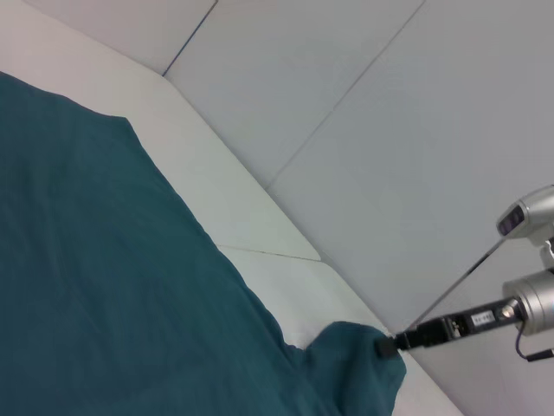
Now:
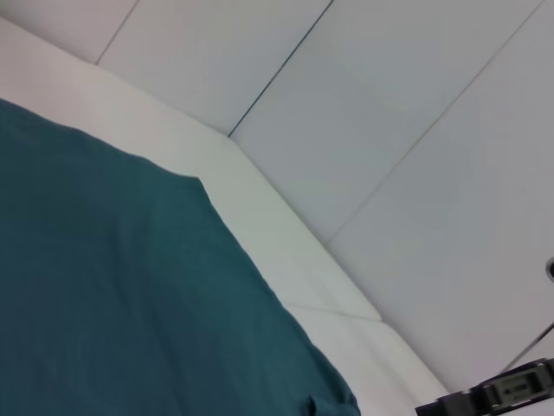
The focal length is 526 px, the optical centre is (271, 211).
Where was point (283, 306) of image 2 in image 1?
[218, 248]
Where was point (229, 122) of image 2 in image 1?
[163, 60]
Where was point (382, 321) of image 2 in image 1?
[321, 260]
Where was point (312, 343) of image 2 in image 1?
[247, 285]
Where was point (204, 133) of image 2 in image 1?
[135, 72]
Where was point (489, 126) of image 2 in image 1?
[426, 62]
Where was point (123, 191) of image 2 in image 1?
[37, 131]
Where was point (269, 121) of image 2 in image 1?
[205, 59]
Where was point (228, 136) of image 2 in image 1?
[163, 75]
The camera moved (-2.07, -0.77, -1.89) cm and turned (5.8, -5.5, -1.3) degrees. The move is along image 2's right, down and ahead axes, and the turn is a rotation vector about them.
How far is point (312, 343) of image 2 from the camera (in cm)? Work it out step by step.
In image 1: (247, 285)
Lens distortion: small
Corrected for the turn = (247, 285) rotated by (-5.8, 5.5, 1.3) degrees = (295, 340)
Disparity in x = 295 - 312 = -17 px
Pixels from centre = 295 - 271 = 24 px
Depth = (focal length × move right - pixels from centre × move ahead) / disparity = (526 × (-2.07) - 24 × (-1.89)) / (-17) = (-1088.82 - (-45.36)) / (-17) = -1043.46 / (-17) = 61.4 cm
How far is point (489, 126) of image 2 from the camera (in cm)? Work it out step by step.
In image 1: (426, 62)
Lens distortion: small
Corrected for the turn = (426, 62) rotated by (-5.8, 5.5, 1.3) degrees = (481, 118)
Disparity in x = 481 - 489 = -8 px, too small to triangulate
Depth ≈ 92.6 cm
